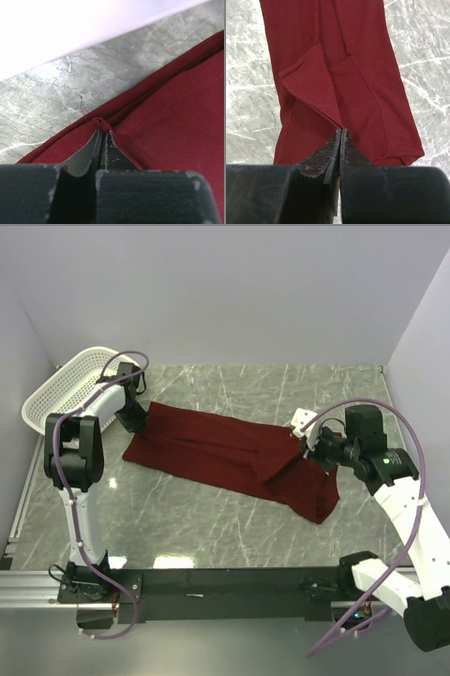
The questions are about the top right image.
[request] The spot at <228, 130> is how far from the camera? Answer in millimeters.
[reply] I'd say 314 mm.
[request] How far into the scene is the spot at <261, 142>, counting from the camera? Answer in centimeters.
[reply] It's 32.7 cm away.
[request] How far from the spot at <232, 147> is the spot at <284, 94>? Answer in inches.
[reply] Somewhere around 4.8 in.
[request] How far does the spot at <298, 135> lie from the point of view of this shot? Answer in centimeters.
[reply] Its depth is about 32.7 cm.
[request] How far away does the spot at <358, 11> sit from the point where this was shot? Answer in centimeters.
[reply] Looks like 36.7 cm.
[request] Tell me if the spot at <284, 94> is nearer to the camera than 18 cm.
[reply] nope
